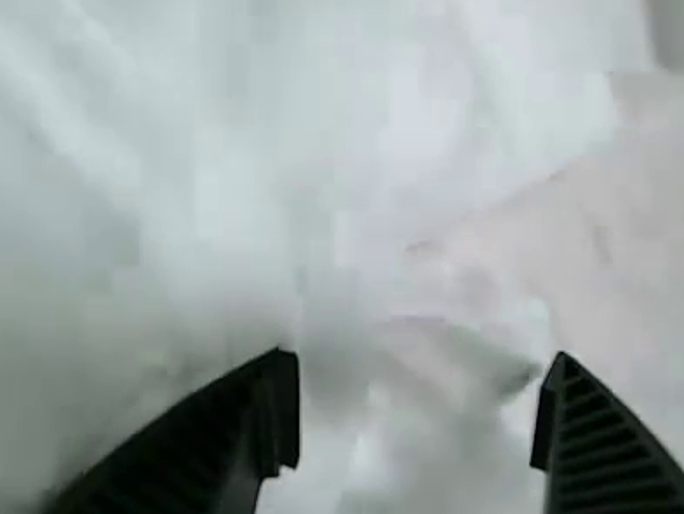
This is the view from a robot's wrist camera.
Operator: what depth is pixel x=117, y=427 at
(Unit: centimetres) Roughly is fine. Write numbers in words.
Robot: seventeen centimetres
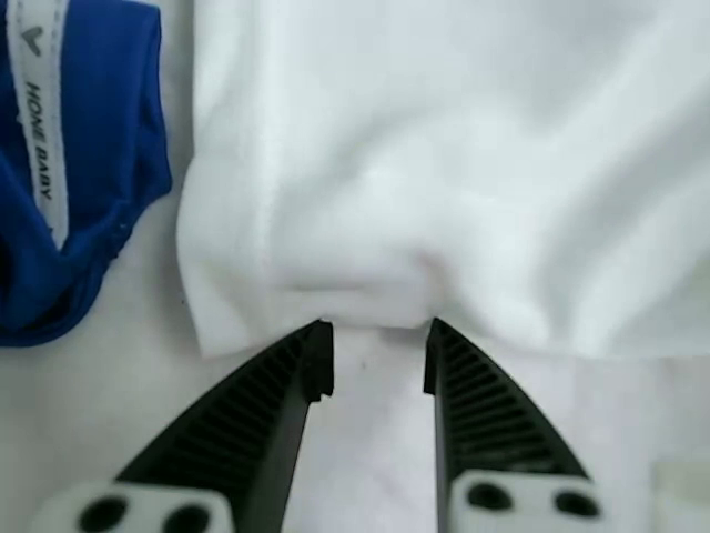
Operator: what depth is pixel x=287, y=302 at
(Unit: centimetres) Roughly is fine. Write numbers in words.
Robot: fourteen centimetres
